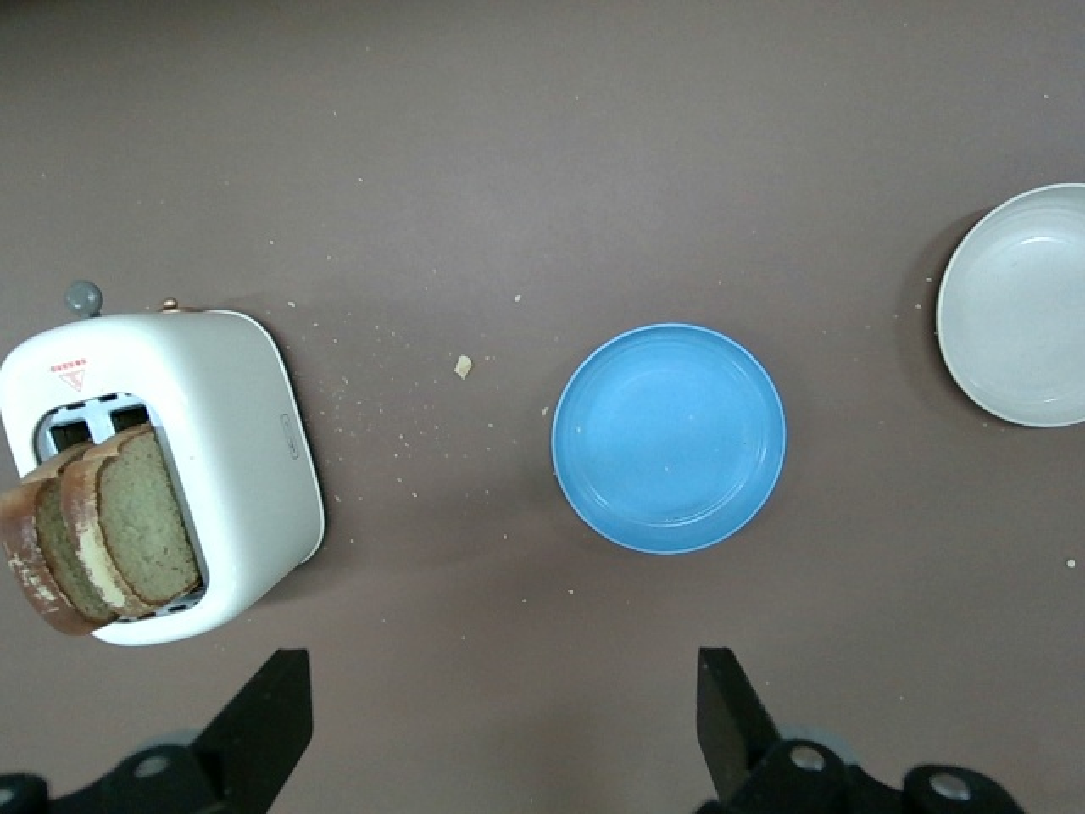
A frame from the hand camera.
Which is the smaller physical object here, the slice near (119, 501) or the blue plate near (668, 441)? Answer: the slice
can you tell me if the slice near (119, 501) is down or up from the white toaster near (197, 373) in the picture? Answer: down
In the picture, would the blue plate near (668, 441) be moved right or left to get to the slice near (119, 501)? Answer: left
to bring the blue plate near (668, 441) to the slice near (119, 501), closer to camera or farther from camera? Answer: closer
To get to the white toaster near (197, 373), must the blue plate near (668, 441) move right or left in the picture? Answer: left
